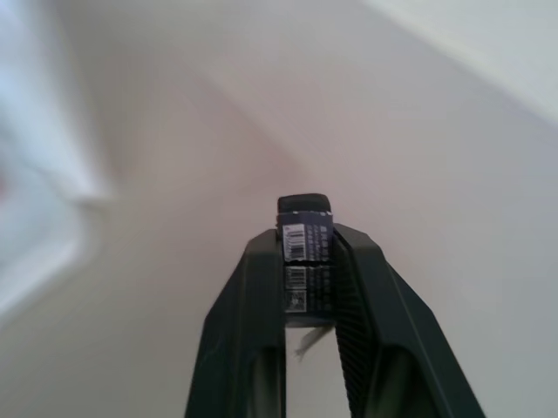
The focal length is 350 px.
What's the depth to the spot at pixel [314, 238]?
I'd estimate 8.6 cm.

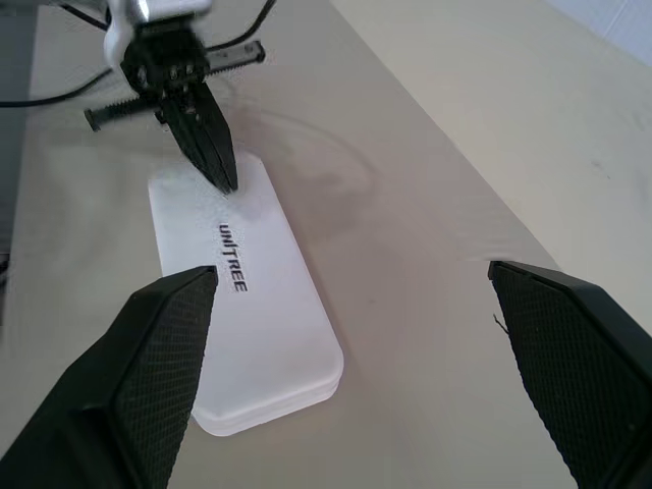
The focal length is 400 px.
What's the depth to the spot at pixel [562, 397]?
I'd estimate 7.3 cm.

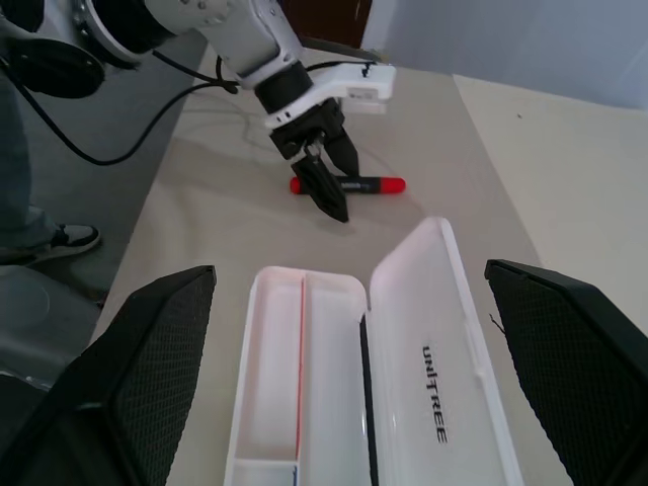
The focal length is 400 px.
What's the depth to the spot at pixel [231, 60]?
I'd estimate 30.0 cm.

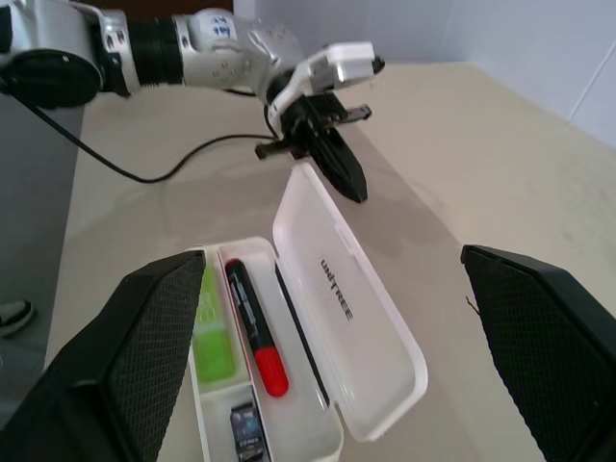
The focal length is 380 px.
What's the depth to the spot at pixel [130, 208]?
I'd estimate 38.8 cm.

